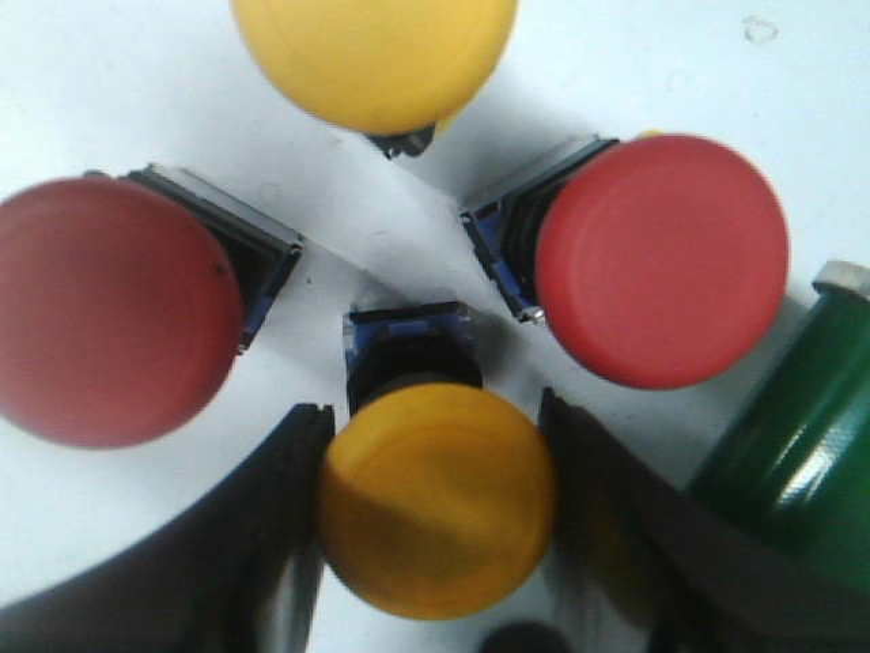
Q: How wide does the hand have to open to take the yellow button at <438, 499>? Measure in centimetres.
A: Maybe 3.7cm.
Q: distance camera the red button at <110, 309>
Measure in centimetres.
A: Estimated at 9.1cm.
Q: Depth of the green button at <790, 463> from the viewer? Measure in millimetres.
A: I'd say 116mm.
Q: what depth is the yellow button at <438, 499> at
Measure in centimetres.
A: The yellow button at <438, 499> sits about 10.2cm away.
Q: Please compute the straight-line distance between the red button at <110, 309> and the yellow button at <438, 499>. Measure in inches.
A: roughly 2.1in
